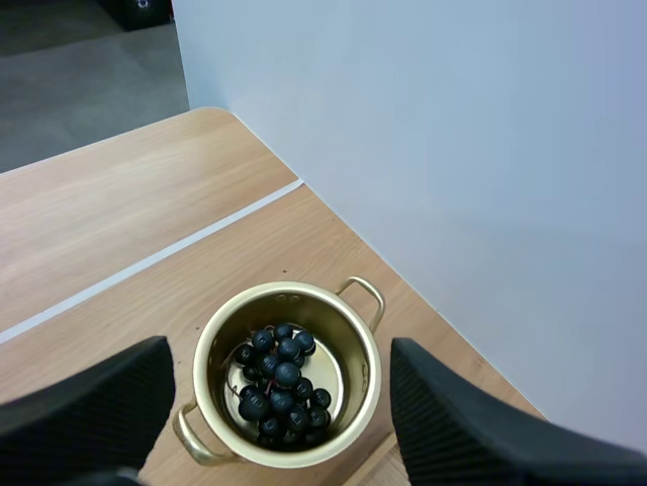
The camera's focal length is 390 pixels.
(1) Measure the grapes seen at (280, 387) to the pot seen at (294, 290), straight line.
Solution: 0.094m
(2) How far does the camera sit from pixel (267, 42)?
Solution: 0.477m
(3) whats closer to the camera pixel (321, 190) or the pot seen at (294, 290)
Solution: the pot seen at (294, 290)
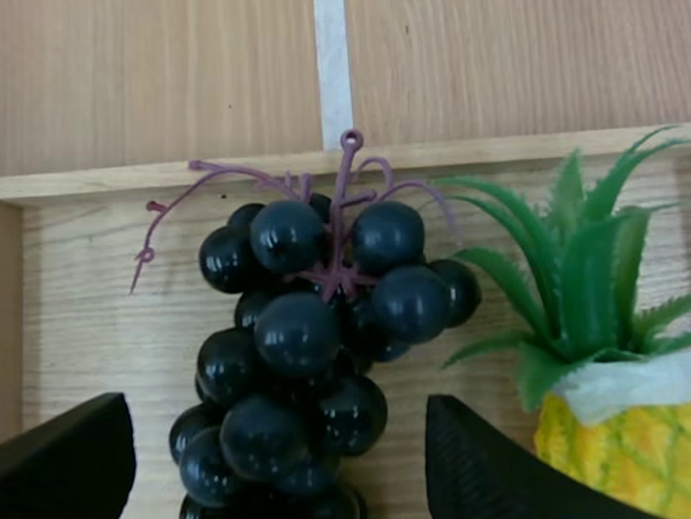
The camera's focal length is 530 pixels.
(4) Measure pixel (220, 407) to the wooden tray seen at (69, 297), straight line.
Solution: 0.088m
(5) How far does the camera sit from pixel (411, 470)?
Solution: 0.179m
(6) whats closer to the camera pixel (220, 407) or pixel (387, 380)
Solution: pixel (220, 407)
